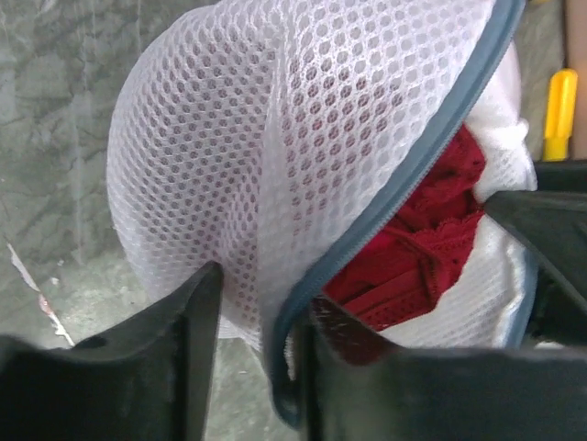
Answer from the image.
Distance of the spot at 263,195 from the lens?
approximately 0.11 meters

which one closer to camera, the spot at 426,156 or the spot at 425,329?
the spot at 426,156

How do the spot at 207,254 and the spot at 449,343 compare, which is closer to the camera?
the spot at 207,254

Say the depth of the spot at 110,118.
approximately 0.18 meters

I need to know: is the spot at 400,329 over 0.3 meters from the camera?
no

